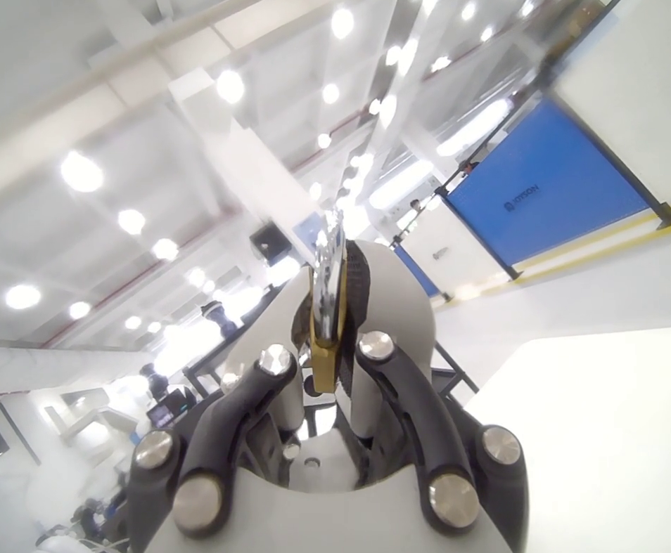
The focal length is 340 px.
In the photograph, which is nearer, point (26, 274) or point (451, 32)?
point (26, 274)

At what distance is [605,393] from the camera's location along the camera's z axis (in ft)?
1.31

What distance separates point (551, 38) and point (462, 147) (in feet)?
5.80

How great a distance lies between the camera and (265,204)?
9.112 feet

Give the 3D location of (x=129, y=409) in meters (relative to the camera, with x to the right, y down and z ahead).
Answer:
(-3.356, 2.160, 5.383)

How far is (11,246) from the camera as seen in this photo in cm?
295.3

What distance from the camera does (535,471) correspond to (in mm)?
380

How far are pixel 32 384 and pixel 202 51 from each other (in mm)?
4798

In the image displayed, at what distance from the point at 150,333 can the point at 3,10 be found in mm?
5128

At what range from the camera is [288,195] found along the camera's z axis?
110.31 inches

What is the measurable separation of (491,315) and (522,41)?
14.089 ft

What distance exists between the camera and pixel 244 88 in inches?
121.92

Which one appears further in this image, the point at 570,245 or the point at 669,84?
the point at 570,245

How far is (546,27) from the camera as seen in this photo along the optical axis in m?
4.29

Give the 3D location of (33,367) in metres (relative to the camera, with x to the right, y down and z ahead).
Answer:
(-3.939, 1.183, 4.211)

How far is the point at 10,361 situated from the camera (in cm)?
391.0

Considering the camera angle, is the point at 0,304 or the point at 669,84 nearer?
the point at 669,84

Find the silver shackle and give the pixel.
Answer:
(330, 244)
